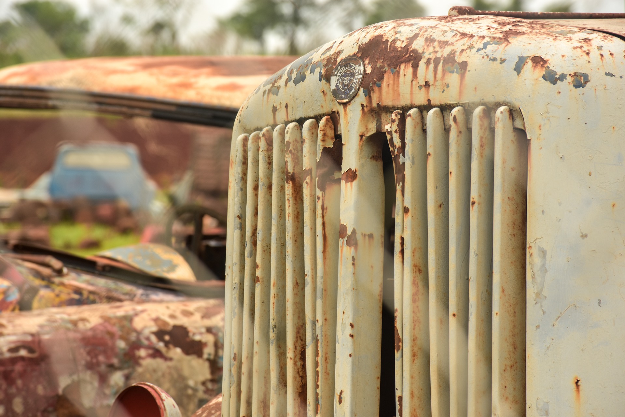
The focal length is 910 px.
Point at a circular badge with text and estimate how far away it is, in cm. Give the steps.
Location: (347, 79)
Opposite edges: (339, 102), (355, 56)
Size in pixels = √((355 − 339)² + (102 − 56)²) = 49 px
Actual size ≈ 6.8 cm
Depth = focal length × actual size ÷ size in pixels = 910 × 6.8 ÷ 49 = 126.3 cm
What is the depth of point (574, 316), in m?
1.142
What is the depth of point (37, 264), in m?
1.885
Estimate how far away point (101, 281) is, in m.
1.894
